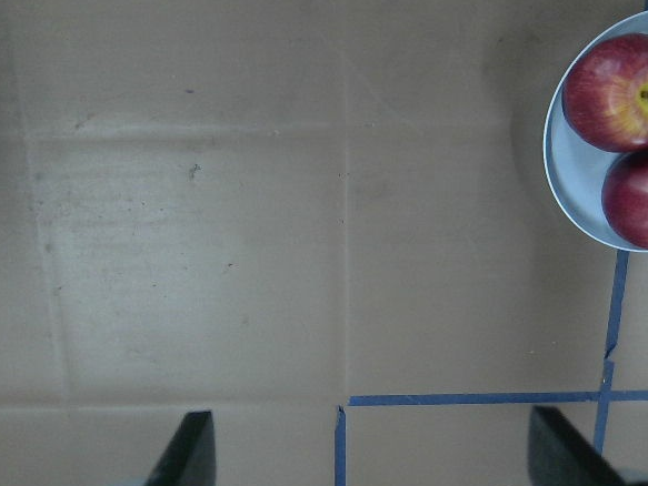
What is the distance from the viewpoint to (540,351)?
0.448 meters

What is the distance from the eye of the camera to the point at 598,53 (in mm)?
335

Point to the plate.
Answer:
[567,180]

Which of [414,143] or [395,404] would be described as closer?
[414,143]

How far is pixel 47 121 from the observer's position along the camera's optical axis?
401 millimetres

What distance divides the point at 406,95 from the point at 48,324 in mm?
354

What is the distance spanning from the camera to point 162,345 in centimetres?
44.8

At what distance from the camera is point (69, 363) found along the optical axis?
45.2 cm

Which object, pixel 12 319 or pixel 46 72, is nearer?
pixel 46 72

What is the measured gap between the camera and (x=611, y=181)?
38.5cm

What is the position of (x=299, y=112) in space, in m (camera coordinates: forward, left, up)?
(0.400, 0.019, 0.102)

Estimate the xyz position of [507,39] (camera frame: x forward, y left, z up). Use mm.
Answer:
(385, -140, 155)

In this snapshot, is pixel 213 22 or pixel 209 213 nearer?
pixel 213 22

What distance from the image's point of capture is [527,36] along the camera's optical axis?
384mm

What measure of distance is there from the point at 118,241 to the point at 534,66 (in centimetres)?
35.9

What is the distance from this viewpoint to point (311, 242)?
1.396 feet

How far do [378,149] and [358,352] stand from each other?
176mm

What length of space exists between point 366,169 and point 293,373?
18.9 centimetres
